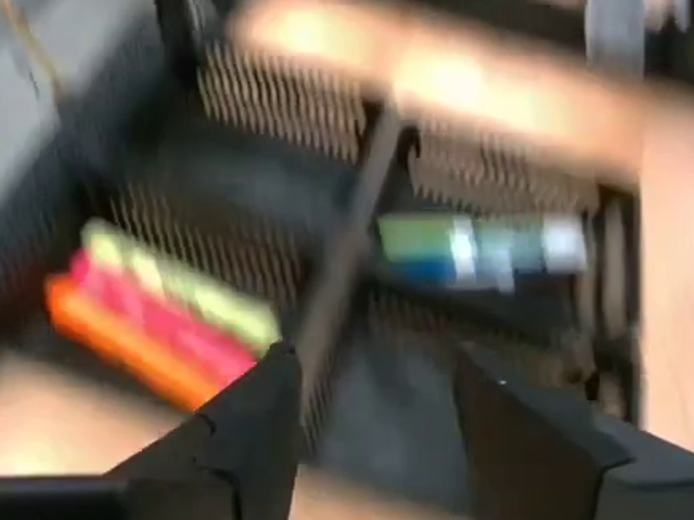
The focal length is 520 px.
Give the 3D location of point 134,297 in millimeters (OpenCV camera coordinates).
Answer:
(-110, 19, 263)

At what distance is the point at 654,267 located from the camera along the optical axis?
35.5 cm

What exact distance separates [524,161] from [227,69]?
0.203 meters

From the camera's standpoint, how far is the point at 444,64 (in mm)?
435

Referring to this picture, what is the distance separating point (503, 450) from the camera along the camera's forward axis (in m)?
0.082

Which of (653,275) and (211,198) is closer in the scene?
(211,198)

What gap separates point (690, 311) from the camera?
34.1cm

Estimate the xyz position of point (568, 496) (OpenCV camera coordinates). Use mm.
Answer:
(28, 30, 65)

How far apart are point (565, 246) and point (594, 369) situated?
0.086 m

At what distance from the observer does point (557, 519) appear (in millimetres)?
67

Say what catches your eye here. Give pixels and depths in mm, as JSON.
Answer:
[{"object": "tray", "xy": [337, 283], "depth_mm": 255}]

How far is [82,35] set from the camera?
1.507m

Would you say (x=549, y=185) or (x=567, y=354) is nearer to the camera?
(x=567, y=354)

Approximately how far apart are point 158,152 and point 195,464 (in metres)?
0.308

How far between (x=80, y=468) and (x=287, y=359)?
0.205 m

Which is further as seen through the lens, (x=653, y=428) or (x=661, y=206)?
(x=661, y=206)

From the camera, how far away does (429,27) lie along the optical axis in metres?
0.457

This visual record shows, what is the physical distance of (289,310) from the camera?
28.8cm
